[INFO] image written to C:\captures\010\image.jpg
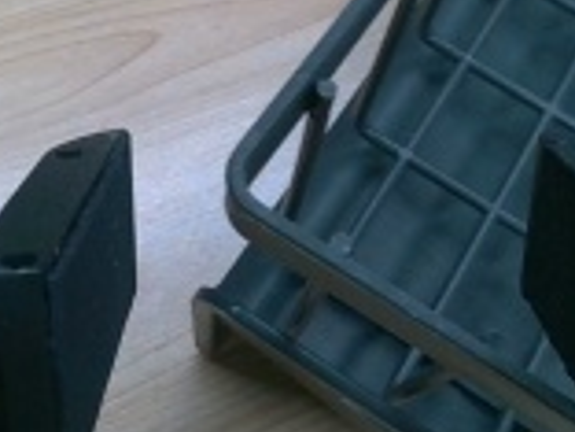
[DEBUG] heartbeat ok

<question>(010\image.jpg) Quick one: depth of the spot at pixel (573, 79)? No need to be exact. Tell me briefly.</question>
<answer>218 mm from the camera.</answer>
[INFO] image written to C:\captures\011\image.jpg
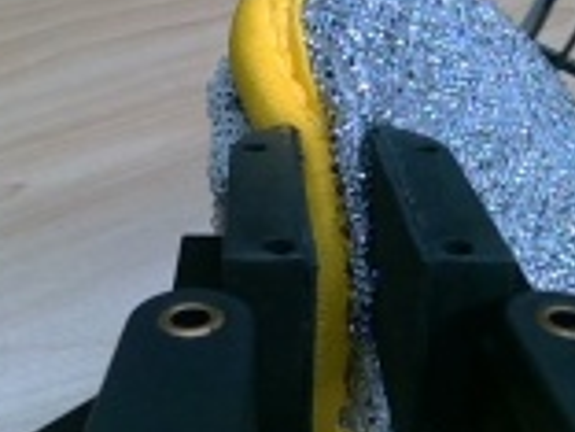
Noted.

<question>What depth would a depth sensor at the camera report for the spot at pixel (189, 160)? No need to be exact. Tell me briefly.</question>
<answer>Roughly 301 mm.</answer>
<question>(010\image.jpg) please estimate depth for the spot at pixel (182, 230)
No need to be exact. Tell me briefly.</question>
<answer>I'd estimate 195 mm.</answer>
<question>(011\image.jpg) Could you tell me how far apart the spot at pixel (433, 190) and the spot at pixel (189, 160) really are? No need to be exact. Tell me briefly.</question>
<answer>They're about 218 mm apart.</answer>
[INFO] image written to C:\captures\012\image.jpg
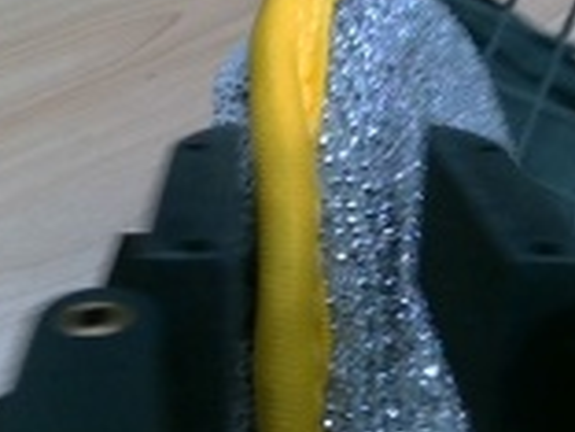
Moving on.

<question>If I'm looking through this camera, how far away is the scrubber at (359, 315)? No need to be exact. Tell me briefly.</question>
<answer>About 102 mm from the camera.</answer>
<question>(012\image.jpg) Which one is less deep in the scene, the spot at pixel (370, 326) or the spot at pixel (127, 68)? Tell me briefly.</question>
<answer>The closer one is the spot at pixel (370, 326).</answer>
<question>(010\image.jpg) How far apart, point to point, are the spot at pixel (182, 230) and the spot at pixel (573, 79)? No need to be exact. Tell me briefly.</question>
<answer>The distance is about 113 mm.</answer>
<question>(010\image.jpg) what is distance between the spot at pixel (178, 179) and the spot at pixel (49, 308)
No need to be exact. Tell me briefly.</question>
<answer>It's about 132 mm.</answer>
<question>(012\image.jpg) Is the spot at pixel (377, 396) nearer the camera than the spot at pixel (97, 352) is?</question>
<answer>no</answer>
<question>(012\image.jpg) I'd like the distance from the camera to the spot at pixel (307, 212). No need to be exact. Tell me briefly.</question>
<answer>Around 104 mm.</answer>
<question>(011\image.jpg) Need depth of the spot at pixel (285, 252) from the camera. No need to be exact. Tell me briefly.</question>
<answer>It's roughly 80 mm from the lens.</answer>
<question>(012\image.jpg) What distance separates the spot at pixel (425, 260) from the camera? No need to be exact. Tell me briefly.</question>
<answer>Maybe 102 mm.</answer>
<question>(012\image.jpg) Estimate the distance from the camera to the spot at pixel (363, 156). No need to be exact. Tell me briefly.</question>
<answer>Approximately 109 mm.</answer>
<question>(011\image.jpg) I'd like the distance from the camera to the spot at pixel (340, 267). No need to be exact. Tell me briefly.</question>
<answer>Maybe 102 mm.</answer>
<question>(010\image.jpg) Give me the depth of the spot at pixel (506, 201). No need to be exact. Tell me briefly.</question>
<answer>About 201 mm from the camera.</answer>
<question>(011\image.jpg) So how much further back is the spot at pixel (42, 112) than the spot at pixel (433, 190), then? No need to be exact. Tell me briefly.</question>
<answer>It's 212 mm farther away.</answer>
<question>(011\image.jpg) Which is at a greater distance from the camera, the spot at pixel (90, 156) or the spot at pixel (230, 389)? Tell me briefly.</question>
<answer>The spot at pixel (90, 156), I'd say.</answer>
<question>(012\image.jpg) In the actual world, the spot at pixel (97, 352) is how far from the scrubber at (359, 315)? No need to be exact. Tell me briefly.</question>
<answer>Approximately 44 mm.</answer>
